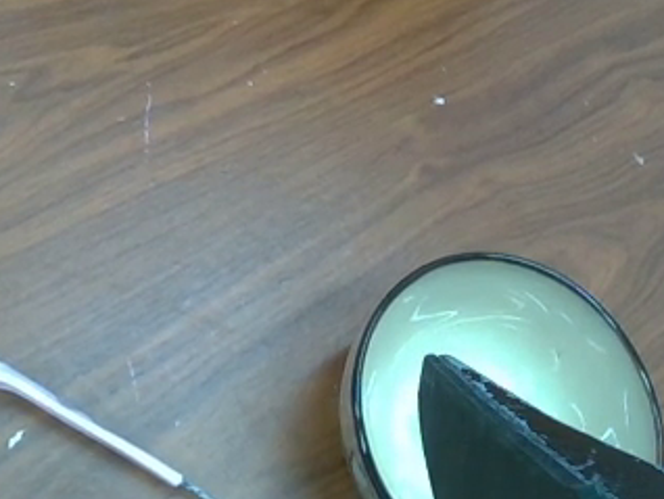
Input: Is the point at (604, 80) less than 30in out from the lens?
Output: yes
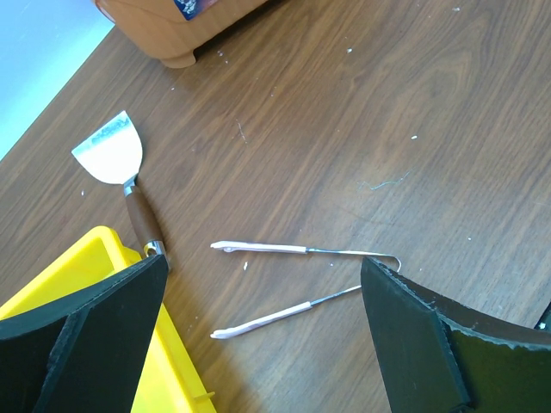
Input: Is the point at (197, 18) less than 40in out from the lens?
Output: yes
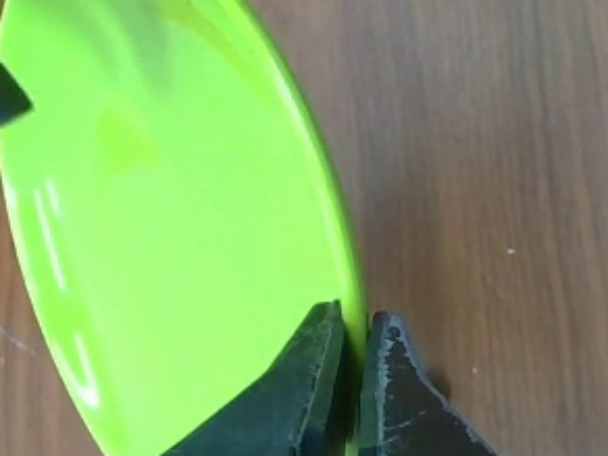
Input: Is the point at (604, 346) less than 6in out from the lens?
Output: no
